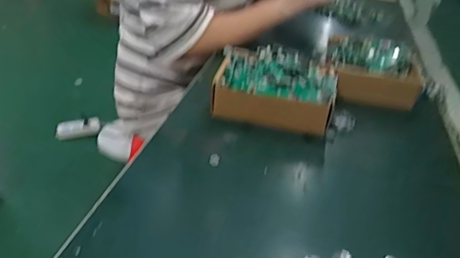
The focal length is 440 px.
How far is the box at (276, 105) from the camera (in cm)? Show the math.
Edge pixels: (212, 79), (334, 104)
Real size ~ 18.7 cm
Size in the image = sqrt((334 - 212)**2 + (104 - 79)**2) = 125 px
Distance = focal length * real size / size in the image = 440 * 18.7 / 125 = 65.8 cm
